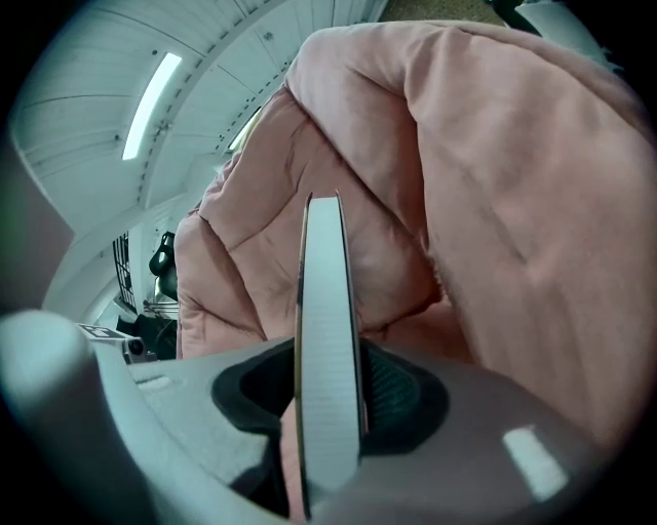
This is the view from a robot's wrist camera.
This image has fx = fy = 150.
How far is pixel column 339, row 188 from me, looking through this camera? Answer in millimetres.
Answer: about 227 mm
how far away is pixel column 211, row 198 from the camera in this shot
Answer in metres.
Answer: about 0.308 m
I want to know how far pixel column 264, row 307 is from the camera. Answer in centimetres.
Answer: about 34.4 cm
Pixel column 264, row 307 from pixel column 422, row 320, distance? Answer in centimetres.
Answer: about 32.2 cm
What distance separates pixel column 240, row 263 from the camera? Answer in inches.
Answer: about 14.1 in
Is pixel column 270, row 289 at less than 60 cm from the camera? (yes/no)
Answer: yes
